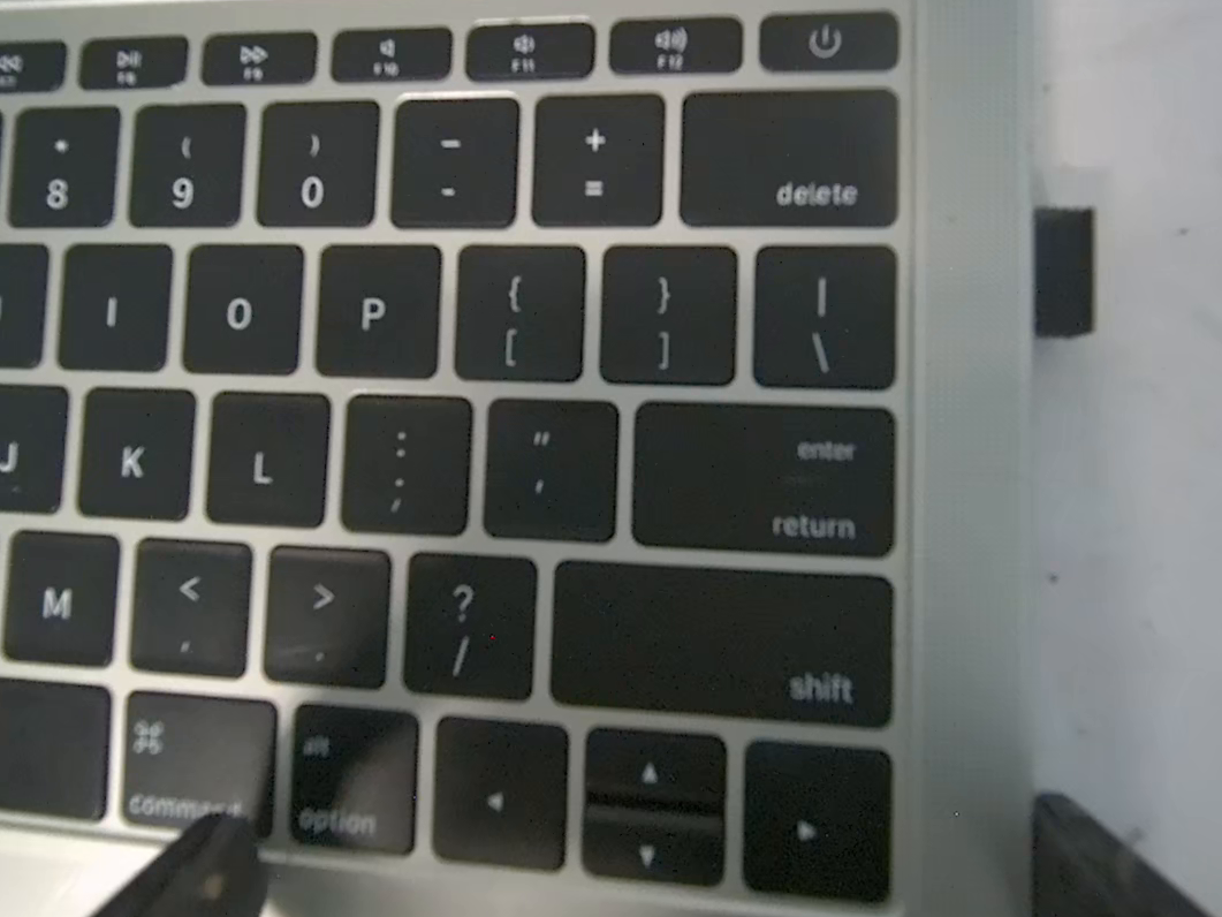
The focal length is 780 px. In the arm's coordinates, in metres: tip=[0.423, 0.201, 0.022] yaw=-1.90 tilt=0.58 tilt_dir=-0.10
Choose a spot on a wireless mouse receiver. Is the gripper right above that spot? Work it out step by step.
Wireless mouse receiver: pixel (1065, 272)
Where the gripper would land: (614, 834)
Gap right in the image ~ 0.057 m
Gap up in the image ~ 0.065 m
Image right, in the arm's axes = (cos(yaw), sin(yaw)) = (cos(-1.90), sin(-1.90)) = (-0.323, -0.946)
Image up, in the arm's axes = (-sin(yaw), cos(yaw)) = (0.946, -0.323)
Move = gap right * image right + gap up * image up = 0.057 * (-0.323, -0.946) + 0.065 * (0.946, -0.323) = (0.043, -0.075) m
New position = tip + move = (0.423, 0.201) + (0.043, -0.075) = (0.466, 0.126) m
Distance to move = sqrt(0.043**2 + (-0.075)**2) = 0.086 m
Lined up (within 0.02 m)? 0.086 >= 0.02, so no
